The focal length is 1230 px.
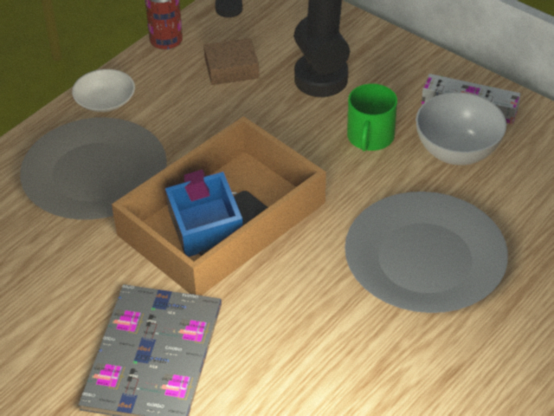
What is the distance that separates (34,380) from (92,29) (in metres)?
1.981

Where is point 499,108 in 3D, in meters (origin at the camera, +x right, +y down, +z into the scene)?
(0.405, -0.180, 2.226)

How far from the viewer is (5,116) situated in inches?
134.03

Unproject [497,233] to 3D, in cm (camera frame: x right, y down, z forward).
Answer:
(36.4, 4.2, 202.6)

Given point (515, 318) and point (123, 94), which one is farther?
point (123, 94)

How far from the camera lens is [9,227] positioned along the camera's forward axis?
208.3 centimetres

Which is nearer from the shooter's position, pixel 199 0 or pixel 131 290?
pixel 131 290

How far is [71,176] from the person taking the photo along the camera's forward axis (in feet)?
7.088

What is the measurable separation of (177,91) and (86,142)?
213 mm

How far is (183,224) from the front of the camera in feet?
6.497

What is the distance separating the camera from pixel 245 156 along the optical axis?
219.0 cm

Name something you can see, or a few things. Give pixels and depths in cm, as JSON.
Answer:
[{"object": "cube", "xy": [196, 185], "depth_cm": 202.1}]

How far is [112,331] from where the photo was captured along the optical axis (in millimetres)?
1907

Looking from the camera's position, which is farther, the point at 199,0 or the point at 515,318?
the point at 199,0

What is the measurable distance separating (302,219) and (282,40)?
1.602 ft

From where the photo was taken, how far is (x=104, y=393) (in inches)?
71.88

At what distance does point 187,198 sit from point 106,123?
0.285 m

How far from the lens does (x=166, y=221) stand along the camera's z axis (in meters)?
2.083
